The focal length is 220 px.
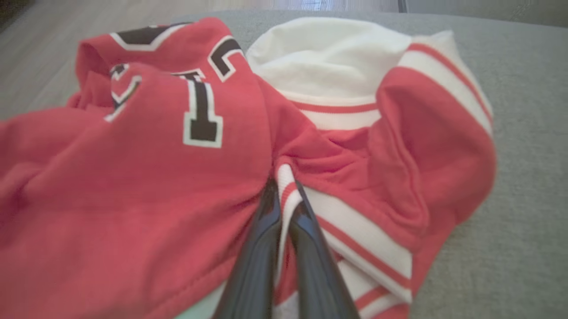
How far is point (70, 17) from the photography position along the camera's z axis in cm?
95.6

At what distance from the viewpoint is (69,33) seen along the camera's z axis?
0.927 meters

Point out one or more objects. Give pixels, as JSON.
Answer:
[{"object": "garment", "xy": [133, 177]}]
